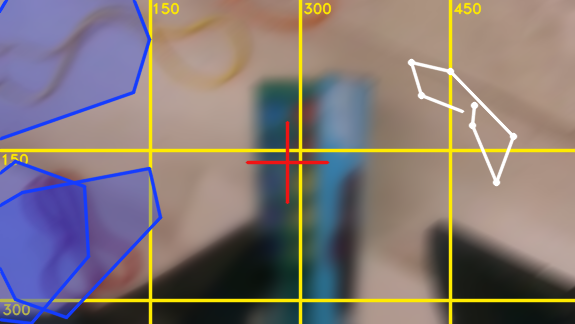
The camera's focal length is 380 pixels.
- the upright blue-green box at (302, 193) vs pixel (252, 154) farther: pixel (252, 154)
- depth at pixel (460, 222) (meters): 0.176
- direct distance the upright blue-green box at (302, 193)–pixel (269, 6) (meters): 0.124
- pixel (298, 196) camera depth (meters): 0.093
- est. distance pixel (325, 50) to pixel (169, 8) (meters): 0.081
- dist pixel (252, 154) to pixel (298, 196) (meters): 0.104
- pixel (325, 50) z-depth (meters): 0.182
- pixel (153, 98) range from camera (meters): 0.202
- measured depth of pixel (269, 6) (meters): 0.185
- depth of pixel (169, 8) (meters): 0.196
